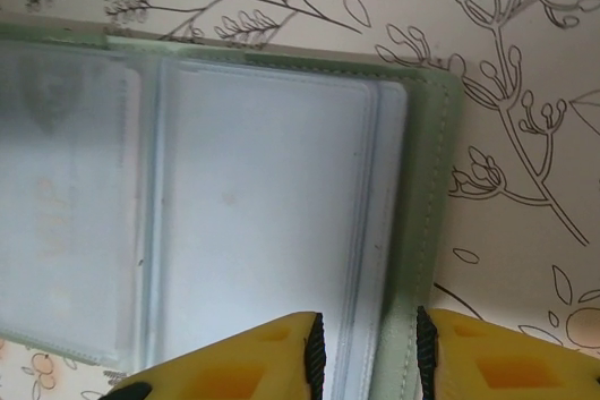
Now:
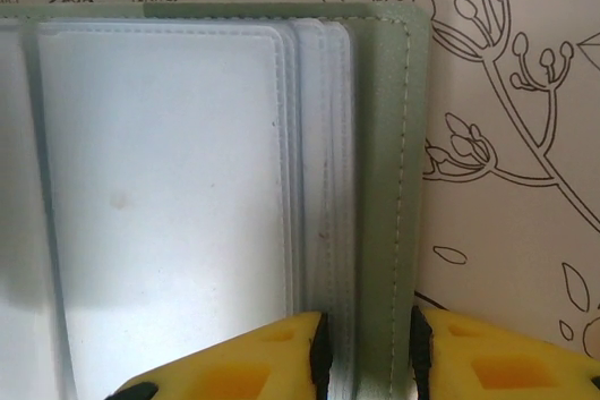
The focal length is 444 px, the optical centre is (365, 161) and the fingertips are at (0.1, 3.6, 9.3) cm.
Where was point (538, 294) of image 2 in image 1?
[533, 289]
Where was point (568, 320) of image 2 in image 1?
[555, 310]
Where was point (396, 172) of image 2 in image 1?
[428, 195]
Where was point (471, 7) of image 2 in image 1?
[492, 69]
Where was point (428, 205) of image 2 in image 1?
[451, 216]
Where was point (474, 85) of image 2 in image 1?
[492, 127]
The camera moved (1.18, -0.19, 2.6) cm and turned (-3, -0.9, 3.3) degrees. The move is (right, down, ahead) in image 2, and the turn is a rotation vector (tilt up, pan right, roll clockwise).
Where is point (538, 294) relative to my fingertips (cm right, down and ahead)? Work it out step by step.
In image 1: (533, 289)
Lens distortion: small
Corrected for the turn = (533, 289) rotated by (3, 0.9, -3.3) degrees = (545, 255)
Parallax in y = 255 - 294 = -39 px
Pixels from centre = 255 - 161 = 94 px
Depth = (focal length × move down - pixels from centre × move ahead) / parallax = (444 × (-0.19) - 94 × 2.6) / (-39) = (-84.36 - 244.4) / (-39) = -328.76 / (-39) = 8.4 cm
Right of the camera = (x - centre x) × depth / focal length = (538 - 365) × 8.4 / 444 = 3.3 cm
Down from the camera = (y - centre y) × depth / focal length = (294 - 161) × 8.4 / 444 = 2.5 cm
Offset = (right, down, depth) - fingertips = (3.3, 2.5, 8.4) - (0.1, 3.6, 9.3) = (3.2, -1.1, -0.9) cm
Would closing now pinch that exact spot? maybe
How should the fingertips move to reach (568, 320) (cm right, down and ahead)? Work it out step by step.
In image 1: (555, 310)
Lens distortion: small
Corrected for the turn = (555, 310) rotated by (3, 0.9, -3.3) degrees = (568, 274)
Parallax in y = 274 - 320 = -46 px
Pixels from centre = 274 - 161 = 113 px
Depth = (focal length × move down - pixels from centre × move ahead) / parallax = (444 × (-0.19) - 113 × 2.6) / (-46) = (-84.36 - 293.8) / (-46) = -378.16 / (-46) = 8.2 cm
Right of the camera = (x - centre x) × depth / focal length = (568 - 365) × 8.2 / 444 = 3.7 cm
Down from the camera = (y - centre y) × depth / focal length = (320 - 161) × 8.2 / 444 = 2.9 cm
Offset = (right, down, depth) - fingertips = (3.7, 2.9, 8.2) - (0.1, 3.6, 9.3) = (3.6, -0.7, -1.1) cm
Would closing now pinch that exact spot? maybe
